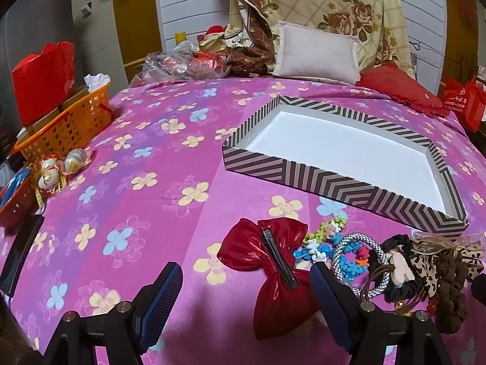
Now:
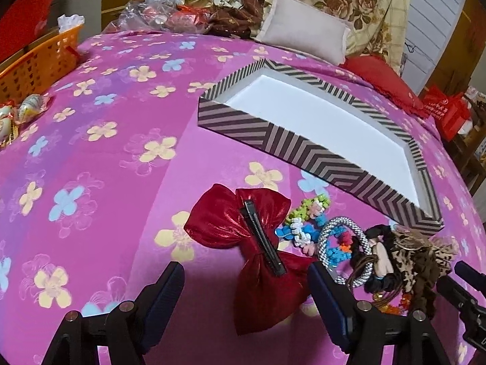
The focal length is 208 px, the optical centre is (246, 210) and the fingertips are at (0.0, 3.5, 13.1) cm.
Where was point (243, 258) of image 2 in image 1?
[267, 278]
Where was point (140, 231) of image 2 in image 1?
[182, 261]
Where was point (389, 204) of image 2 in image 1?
[406, 213]
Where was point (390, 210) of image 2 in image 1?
[409, 219]
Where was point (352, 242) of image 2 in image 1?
[369, 256]
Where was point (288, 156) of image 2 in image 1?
[306, 185]
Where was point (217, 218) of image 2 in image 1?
[243, 246]
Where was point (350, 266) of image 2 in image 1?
[369, 278]
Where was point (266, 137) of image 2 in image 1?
[283, 172]
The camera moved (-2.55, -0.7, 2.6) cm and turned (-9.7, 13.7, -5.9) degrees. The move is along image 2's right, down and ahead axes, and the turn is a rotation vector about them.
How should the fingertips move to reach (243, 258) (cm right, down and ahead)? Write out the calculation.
Match in image 1: (267, 278)
Lens distortion: small
With the camera's turn undone = (267, 278) rotated by (9.7, -13.7, 5.9) degrees = (212, 240)
Disparity in x = 212 - 243 = -31 px
Pixels from centre = 212 - 246 = -34 px
Depth = (focal length × move right - pixels from centre × move ahead) / disparity = (208 × (-2.55) - (-34) × 2.6) / (-31) = (-530.4 - (-88.4)) / (-31) = -442 / (-31) = 14.3 cm
Right of the camera = (x - centre x) × depth / focal length = (243 - 246) × 14.3 / 208 = -0.2 cm
Down from the camera = (y - centre y) × depth / focal length = (258 - 210) × 14.3 / 208 = 3.3 cm
Offset = (right, down, depth) - fingertips = (-0.2, 3.3, 14.3) - (0.0, 3.5, 13.1) = (-0.2, -0.2, 1.2) cm
Is that point where the fingertips would close? maybe
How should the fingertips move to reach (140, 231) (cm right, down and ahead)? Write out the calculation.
Match in image 1: (182, 261)
Lens distortion: too large to triangulate
Depth by eye ≈ 13.9 cm
Right of the camera ≈ -7.8 cm
Down from the camera ≈ 1.6 cm
Offset = (right, down, depth) - fingertips = (-7.8, 1.6, 13.9) - (0.0, 3.5, 13.1) = (-7.8, -1.9, 0.8) cm
Is that point where the fingertips would close? no
